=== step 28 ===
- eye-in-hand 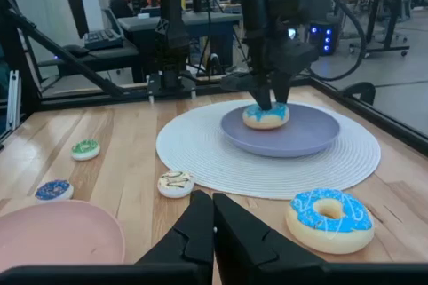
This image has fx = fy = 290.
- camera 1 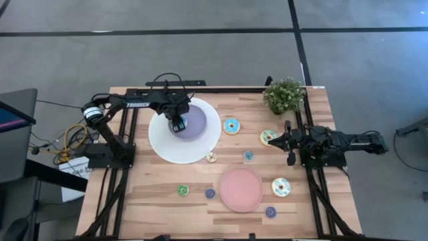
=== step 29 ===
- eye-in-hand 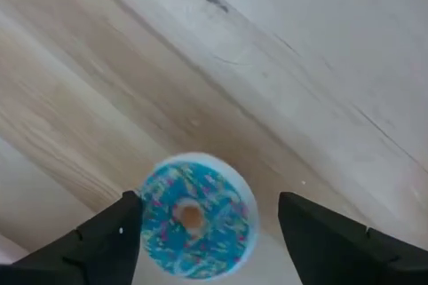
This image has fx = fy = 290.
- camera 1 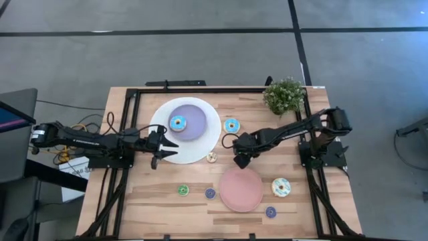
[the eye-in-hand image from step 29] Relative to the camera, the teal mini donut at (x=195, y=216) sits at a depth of 10 cm.
